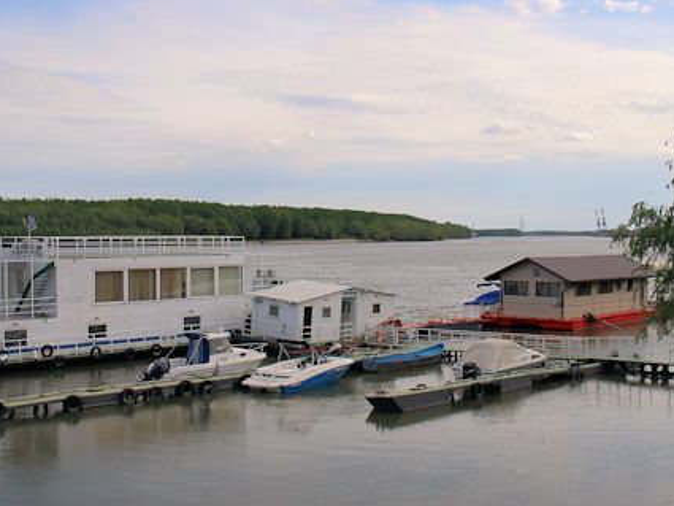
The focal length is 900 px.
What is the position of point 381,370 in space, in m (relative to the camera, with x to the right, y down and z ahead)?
(2.03, 5.30, 40.89)

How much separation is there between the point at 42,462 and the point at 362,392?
46.0ft

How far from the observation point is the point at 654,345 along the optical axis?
4397cm

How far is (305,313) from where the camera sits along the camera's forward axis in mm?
44442

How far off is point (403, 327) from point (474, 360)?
38.8ft

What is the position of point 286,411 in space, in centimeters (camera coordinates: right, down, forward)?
(-179, 566, 3253)

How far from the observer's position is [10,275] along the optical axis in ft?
143

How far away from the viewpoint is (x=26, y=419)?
3114cm

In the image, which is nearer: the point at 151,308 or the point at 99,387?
the point at 99,387

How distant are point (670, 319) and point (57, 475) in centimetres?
1610

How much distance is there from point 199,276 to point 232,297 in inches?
82.1

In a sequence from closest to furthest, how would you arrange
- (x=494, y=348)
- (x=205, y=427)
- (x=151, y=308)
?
(x=205, y=427)
(x=494, y=348)
(x=151, y=308)

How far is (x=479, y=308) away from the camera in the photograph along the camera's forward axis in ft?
182

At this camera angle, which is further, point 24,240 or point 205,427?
point 24,240

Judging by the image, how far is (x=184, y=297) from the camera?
45.7 meters

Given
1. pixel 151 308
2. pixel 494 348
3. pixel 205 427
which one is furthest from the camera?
pixel 151 308

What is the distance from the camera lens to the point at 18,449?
2726cm

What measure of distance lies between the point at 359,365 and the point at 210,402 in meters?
8.92

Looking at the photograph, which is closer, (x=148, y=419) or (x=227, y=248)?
(x=148, y=419)

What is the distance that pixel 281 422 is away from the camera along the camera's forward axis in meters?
30.6

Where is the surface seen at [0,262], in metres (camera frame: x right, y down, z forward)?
(-15.08, 0.41, 41.24)

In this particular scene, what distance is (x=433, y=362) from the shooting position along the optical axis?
42775mm

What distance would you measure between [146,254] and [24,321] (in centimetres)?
731
